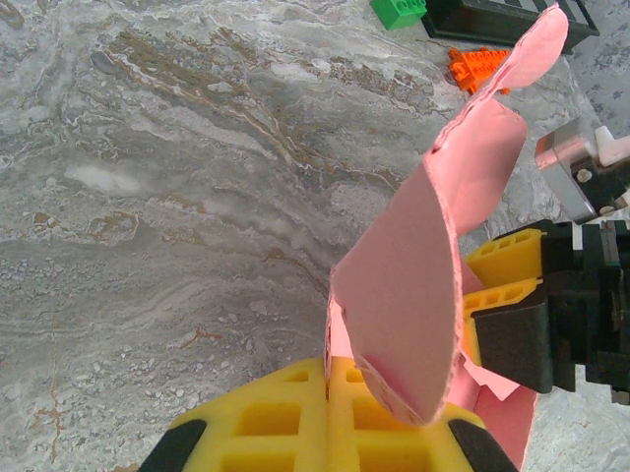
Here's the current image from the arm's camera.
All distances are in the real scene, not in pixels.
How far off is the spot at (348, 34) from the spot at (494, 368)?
about 0.286 m
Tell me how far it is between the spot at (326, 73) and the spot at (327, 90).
about 0.017 m
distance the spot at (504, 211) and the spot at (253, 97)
about 0.257 m
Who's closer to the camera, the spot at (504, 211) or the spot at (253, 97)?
the spot at (253, 97)
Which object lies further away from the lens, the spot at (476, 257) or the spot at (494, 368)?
the spot at (476, 257)
